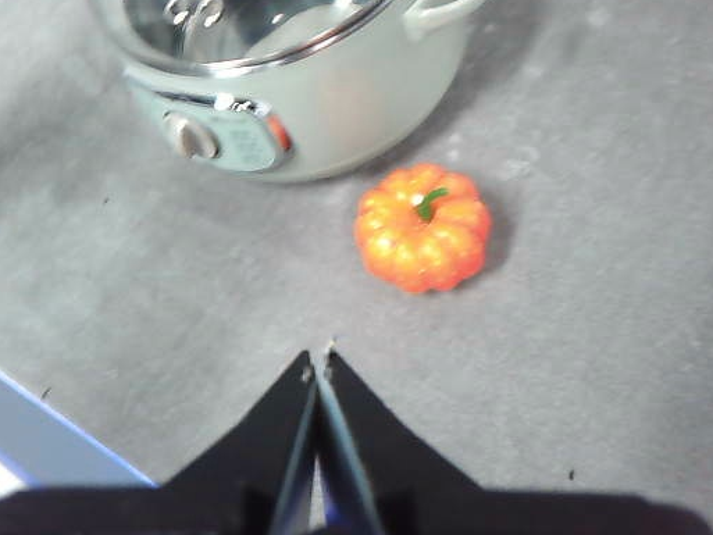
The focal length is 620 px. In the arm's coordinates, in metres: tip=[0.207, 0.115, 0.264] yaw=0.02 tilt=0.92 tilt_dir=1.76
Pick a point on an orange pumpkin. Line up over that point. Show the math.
Orange pumpkin: pixel (423, 225)
Where the gripper would land: (414, 520)
Offset right in the picture ≈ 0.021 m
Offset up in the picture ≈ 0.155 m
Picture right, in the arm's axes = (cos(yaw), sin(yaw)) = (cos(0.02), sin(0.02)) = (1.000, 0.020)
Picture up, in the arm's axes = (-sin(yaw), cos(yaw)) = (-0.020, 1.000)
Move = offset right · picture right + offset up · picture up = 0.021 · (1.000, 0.020) + 0.155 · (-0.020, 1.000) = (0.018, 0.155) m
Target = tip + move = (0.207, 0.115) + (0.018, 0.155) = (0.225, 0.270) m
Length of the move = √(0.018² + 0.155²) = 0.156 m
Lined up to begin with (within 0.02 m)? 0.156 ≥ 0.02, so no
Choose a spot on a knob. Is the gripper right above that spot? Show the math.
Knob: pixel (191, 136)
Where the gripper would land: (414, 520)
Offset right in the picture ≈ -0.118 m
Offset up in the picture ≈ 0.215 m
Picture right, in the arm's axes = (cos(yaw), sin(yaw)) = (cos(0.02), sin(0.02)) = (1.000, 0.020)
Picture up, in the arm's axes = (-sin(yaw), cos(yaw)) = (-0.020, 1.000)
Move = offset right · picture right + offset up · picture up = -0.118 · (1.000, 0.020) + 0.215 · (-0.020, 1.000) = (-0.122, 0.213) m
Target = tip + move = (0.207, 0.115) + (-0.122, 0.213) = (0.085, 0.328) m
Length of the move = √((-0.122)² + 0.213²) = 0.245 m
Lined up (within 0.02 m)? 0.245 ≥ 0.02, so no
